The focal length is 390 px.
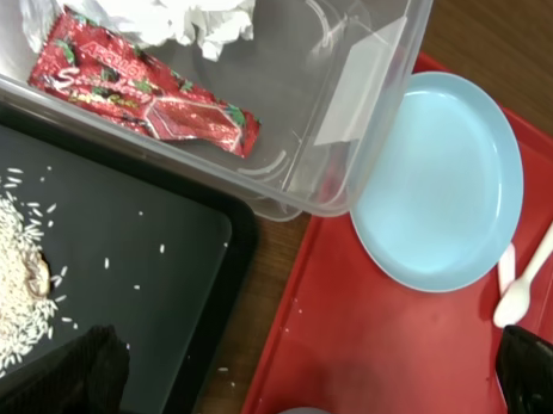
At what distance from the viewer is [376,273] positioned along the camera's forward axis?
31.7 cm

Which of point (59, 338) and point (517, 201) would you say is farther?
point (517, 201)

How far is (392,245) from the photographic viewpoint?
31.9 centimetres

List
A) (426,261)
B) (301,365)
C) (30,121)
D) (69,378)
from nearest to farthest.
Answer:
(69,378), (30,121), (301,365), (426,261)

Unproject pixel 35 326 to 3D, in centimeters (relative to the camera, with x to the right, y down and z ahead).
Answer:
(-14.6, 7.3, 24.8)

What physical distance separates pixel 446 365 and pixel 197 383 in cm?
22.2

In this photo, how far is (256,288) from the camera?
291mm

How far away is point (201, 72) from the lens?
0.273 m

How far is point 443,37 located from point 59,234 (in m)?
0.344

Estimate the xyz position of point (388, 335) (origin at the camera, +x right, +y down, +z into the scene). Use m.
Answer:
(0.096, 0.110, 0.322)

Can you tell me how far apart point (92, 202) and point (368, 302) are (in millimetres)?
217

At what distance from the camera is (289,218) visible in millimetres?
290

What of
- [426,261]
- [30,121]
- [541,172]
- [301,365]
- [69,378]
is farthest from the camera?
[541,172]

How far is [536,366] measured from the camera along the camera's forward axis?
73mm

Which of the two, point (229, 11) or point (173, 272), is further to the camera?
point (173, 272)

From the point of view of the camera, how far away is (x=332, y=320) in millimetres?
306

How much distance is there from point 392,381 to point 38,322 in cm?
26.7

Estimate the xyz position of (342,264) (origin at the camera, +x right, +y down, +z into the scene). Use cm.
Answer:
(5.3, 4.6, 30.8)

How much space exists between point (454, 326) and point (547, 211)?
16.1 centimetres

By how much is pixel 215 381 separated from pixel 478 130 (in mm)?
305

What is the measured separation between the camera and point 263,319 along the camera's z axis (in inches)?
11.51

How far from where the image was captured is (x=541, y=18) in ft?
1.233

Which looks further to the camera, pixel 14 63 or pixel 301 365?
pixel 301 365
